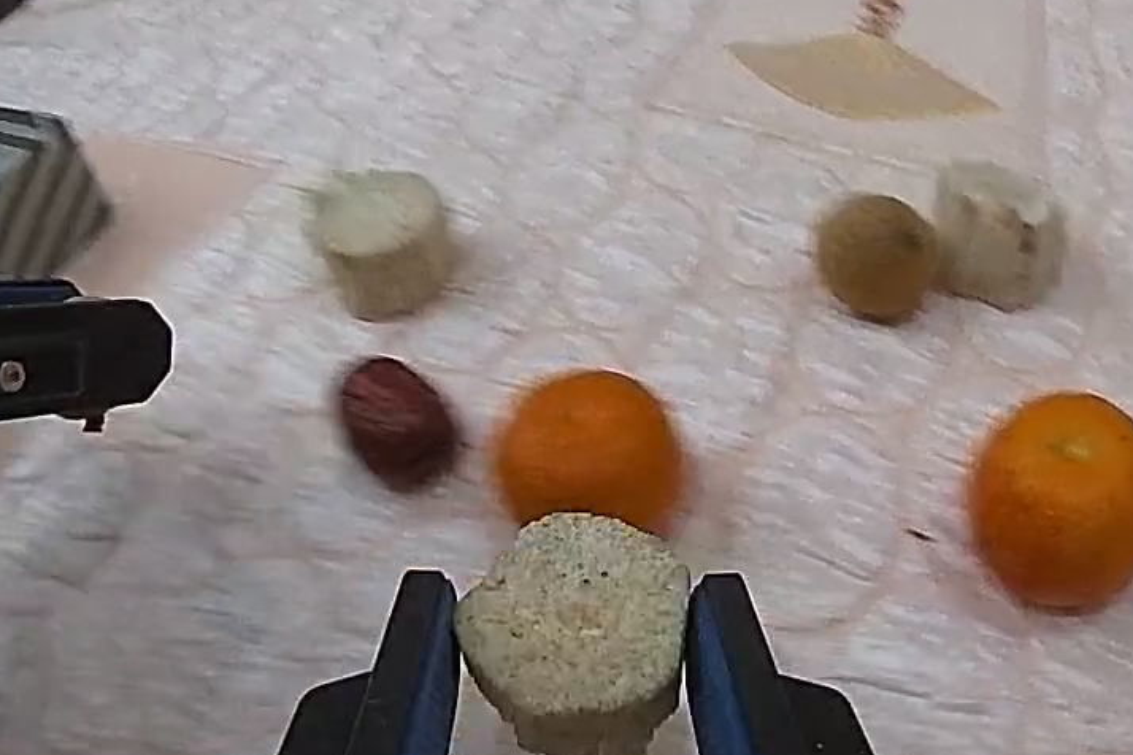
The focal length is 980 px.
In reality, the brown fruit at column 400, row 422 is 0.019 m wide.
The actual length of the brown fruit at column 400, row 422 is close to 0.027 m.
Looking at the brown fruit at column 400, row 422 and the orange at column 1062, row 494, what sits nearer the lens is the orange.
